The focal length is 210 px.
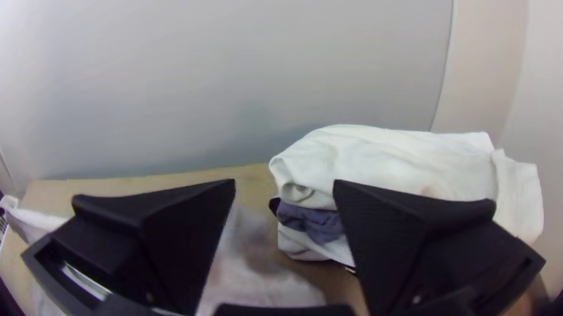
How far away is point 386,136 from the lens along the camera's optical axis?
0.713 ft

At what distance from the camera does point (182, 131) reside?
419 millimetres

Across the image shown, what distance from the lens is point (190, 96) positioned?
377 mm

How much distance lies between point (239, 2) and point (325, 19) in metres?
0.166

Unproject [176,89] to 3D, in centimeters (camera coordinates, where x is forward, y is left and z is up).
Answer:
(36.1, 20.3, 12.7)

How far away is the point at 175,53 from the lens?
1.042 feet

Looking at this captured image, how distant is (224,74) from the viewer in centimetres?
36.6

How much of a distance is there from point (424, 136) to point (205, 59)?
36.8 cm

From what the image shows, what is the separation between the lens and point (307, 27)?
339mm

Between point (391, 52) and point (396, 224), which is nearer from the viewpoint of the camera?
point (396, 224)

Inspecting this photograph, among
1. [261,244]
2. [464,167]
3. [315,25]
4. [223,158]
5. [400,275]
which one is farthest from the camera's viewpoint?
[223,158]

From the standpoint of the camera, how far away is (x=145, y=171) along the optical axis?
459 mm

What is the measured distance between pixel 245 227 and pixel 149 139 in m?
0.290

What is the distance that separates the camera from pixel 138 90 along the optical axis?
340mm

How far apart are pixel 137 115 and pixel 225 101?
200mm

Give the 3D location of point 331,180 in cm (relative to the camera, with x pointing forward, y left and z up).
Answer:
(17.9, -4.3, -2.0)

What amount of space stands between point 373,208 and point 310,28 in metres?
0.377

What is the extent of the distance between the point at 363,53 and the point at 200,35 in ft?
1.091

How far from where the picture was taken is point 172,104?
0.377 metres

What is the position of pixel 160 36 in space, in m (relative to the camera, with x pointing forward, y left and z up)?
(0.290, 0.218, 0.207)

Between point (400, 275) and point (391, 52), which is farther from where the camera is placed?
point (391, 52)

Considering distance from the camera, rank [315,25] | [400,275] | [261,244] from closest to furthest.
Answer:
[400,275] → [261,244] → [315,25]
